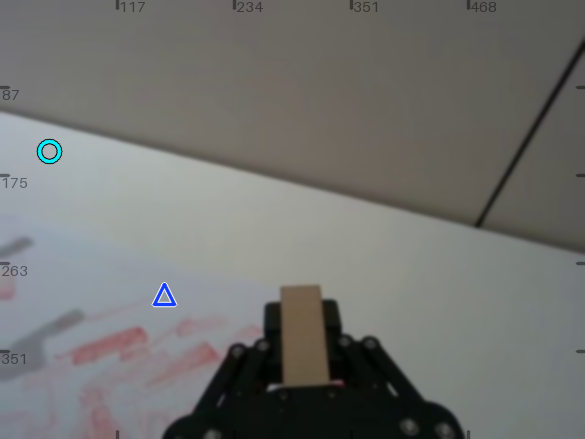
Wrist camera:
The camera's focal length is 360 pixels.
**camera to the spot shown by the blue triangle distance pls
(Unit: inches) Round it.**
Around 10 inches

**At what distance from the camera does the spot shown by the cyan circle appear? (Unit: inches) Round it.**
Around 15 inches

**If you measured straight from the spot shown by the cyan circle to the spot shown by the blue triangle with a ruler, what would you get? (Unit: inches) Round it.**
Around 9 inches

